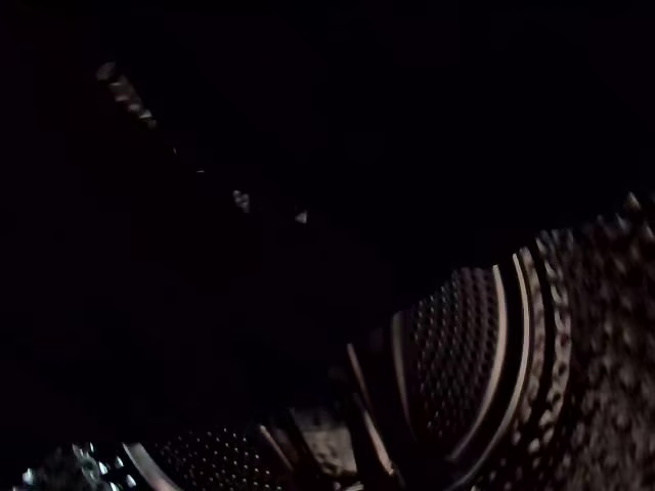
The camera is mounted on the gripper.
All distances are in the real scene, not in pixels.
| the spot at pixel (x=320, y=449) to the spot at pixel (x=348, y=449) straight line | 0.016m |
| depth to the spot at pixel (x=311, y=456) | 0.165m |
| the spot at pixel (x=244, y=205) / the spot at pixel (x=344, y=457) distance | 0.150m |
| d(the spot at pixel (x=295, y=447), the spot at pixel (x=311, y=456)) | 0.010m |
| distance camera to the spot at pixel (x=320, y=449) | 0.165m |
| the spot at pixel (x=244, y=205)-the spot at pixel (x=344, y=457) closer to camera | the spot at pixel (x=244, y=205) |
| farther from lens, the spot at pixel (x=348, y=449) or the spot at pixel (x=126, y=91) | the spot at pixel (x=348, y=449) |
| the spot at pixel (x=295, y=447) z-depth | 0.165m |
